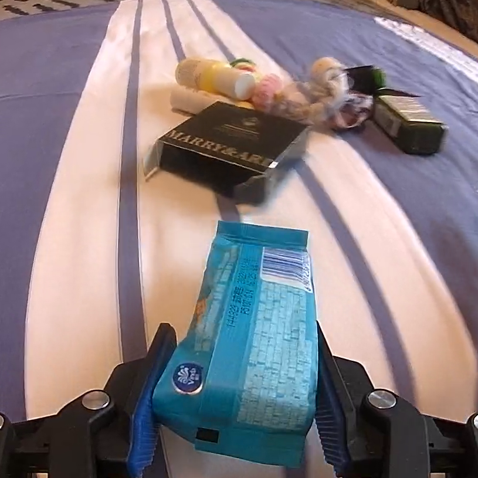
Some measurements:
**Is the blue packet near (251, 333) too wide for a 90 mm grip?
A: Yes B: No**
B

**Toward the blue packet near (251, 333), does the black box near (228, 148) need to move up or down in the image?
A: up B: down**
B

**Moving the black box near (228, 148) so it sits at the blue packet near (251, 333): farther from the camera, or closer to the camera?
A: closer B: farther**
A

